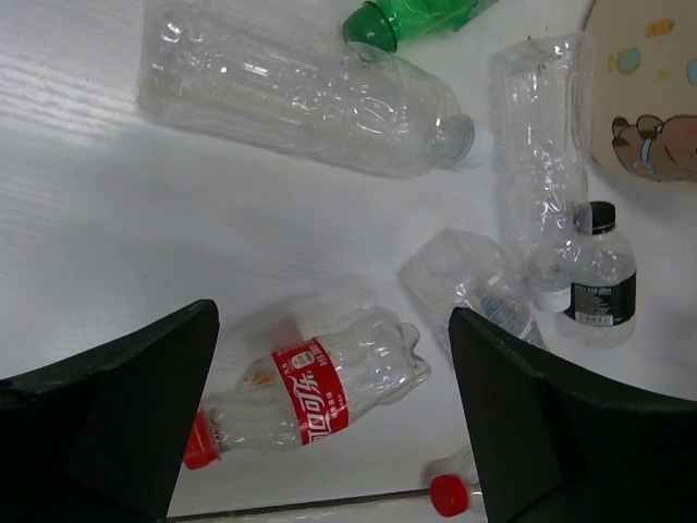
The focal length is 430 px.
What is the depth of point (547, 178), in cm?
36.2
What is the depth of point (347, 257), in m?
0.30
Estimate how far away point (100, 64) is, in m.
0.21
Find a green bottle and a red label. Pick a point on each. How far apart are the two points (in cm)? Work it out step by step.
Green bottle: at (383, 22), depth ≈ 24.2 cm
Red label: at (308, 373), depth ≈ 25.4 cm
Offset across the image ≈ 20.7 cm
Depth offset = 25.4 − 24.2 = 1.2 cm
Straight-line distance = √(offset across the image² + depth offset²) = √(20.7² + 1.2²) = 20.7 cm
